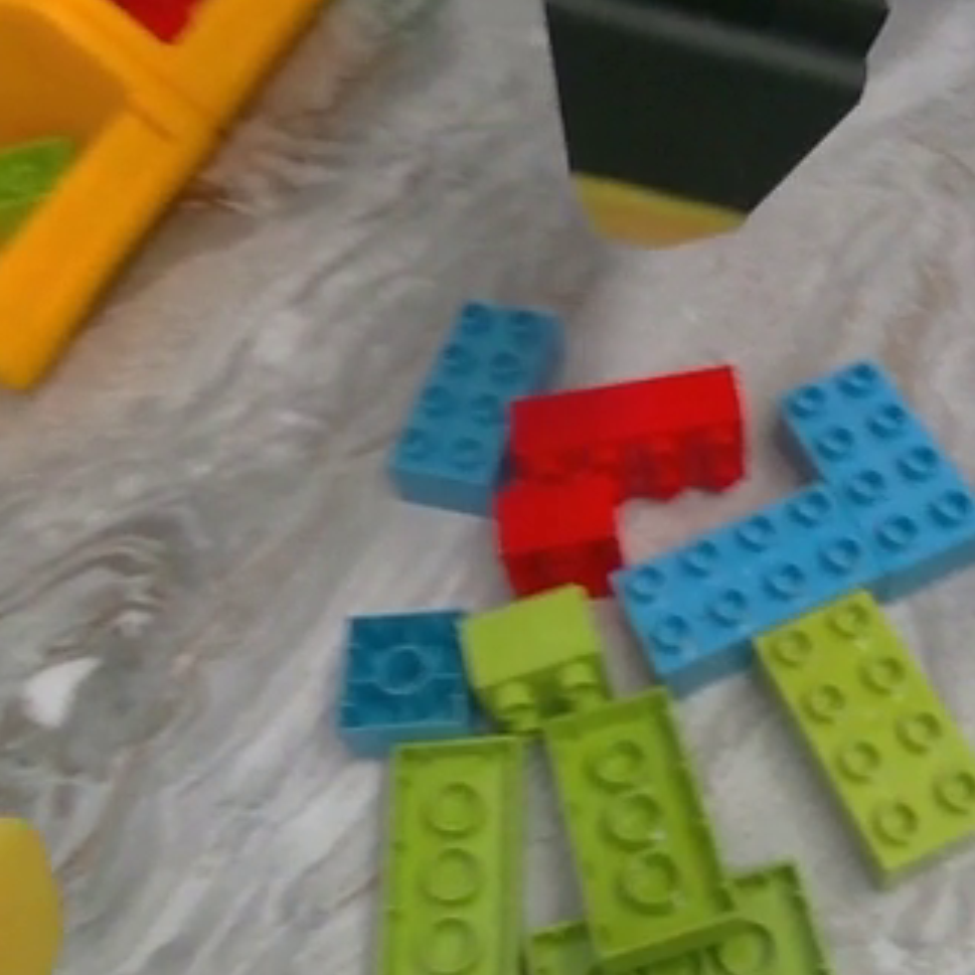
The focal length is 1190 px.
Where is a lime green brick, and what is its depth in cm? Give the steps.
Position in the image: (913, 789)
Opposite edges: (816, 610), (945, 846)
Size in the image = √((945 − 816)² + (846 − 610)²) = 269 px
Real size ≈ 6.3 cm
Depth = focal length × real size / size in the image = 1190 × 6.3 / 269 = 27.9 cm
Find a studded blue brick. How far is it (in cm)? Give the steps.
Position in the image: (496, 360)
Opposite edges: (429, 504), (523, 308)
Size in the image = √((523 − 429)² + (504 − 308)²) = 217 px
Real size ≈ 6.7 cm
Depth = focal length × real size / size in the image = 1190 × 6.7 / 217 = 36.7 cm
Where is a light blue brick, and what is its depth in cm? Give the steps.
Position in the image: (759, 572)
Opposite edges: (637, 640), (865, 537)
Size in the image = √((865 − 637)² + (640 − 537)²) = 250 px
Real size ≈ 6.4 cm
Depth = focal length × real size / size in the image = 1190 × 6.4 / 250 = 30.5 cm
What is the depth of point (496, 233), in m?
0.414
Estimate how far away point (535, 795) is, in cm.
29.6
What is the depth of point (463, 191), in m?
0.429
